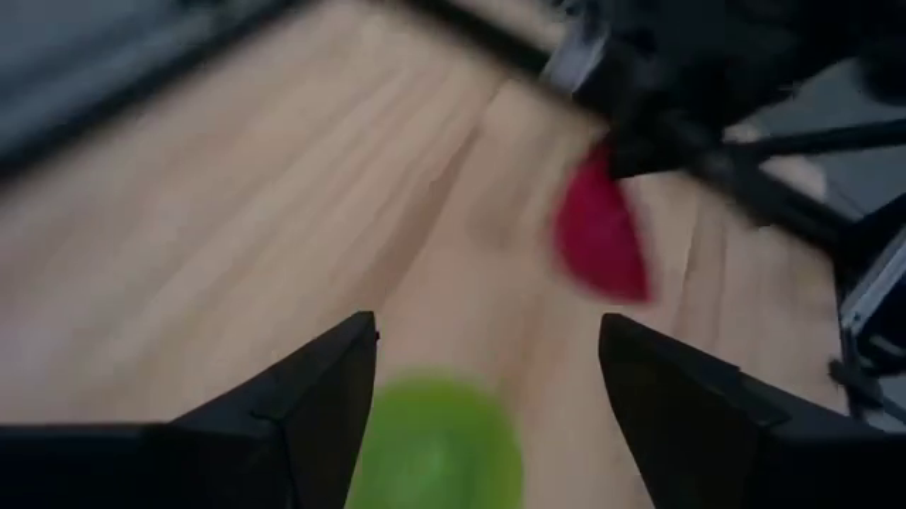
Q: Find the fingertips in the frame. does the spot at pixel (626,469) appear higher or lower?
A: lower
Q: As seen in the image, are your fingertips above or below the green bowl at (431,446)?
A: above
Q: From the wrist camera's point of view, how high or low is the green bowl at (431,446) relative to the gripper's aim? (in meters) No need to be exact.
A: down 0.18 m
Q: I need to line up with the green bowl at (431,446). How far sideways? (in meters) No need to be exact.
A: left 0.03 m
